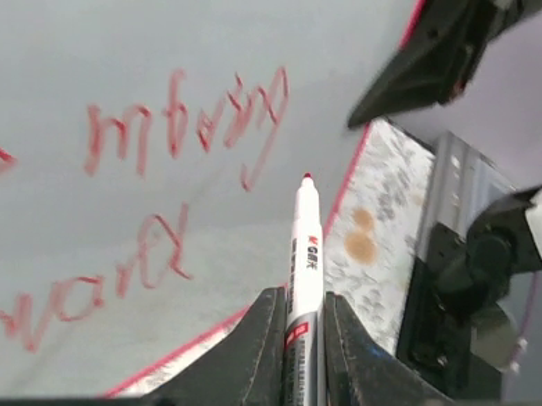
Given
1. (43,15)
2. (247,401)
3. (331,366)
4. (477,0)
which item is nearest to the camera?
(247,401)

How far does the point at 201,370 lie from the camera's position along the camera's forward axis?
8.8 centimetres

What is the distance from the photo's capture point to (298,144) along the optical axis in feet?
1.163

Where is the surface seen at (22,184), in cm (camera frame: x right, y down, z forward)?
(-9.6, -0.7, 22.0)

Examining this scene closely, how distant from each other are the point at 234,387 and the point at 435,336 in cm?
49.7

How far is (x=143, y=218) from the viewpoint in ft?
0.939

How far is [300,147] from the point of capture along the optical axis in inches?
14.12

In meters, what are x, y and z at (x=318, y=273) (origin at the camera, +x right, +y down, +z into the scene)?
(0.013, 0.019, 0.147)

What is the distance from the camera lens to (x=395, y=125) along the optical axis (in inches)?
30.44

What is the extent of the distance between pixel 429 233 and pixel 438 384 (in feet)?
0.622

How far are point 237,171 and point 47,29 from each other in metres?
0.148

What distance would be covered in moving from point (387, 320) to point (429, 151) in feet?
0.989

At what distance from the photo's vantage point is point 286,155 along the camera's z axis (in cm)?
35.3

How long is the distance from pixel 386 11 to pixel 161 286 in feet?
0.715

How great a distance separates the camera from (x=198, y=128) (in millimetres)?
276

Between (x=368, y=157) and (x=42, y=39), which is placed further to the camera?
(x=368, y=157)

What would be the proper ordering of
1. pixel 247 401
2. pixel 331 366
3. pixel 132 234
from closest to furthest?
pixel 247 401, pixel 331 366, pixel 132 234

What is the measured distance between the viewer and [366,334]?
10.6 centimetres

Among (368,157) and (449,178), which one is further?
(449,178)

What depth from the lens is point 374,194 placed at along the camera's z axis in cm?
63.2

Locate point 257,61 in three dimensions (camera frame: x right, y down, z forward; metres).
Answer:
(-0.006, -0.070, 0.278)

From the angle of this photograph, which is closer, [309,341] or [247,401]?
[247,401]

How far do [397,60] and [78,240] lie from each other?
0.797 feet
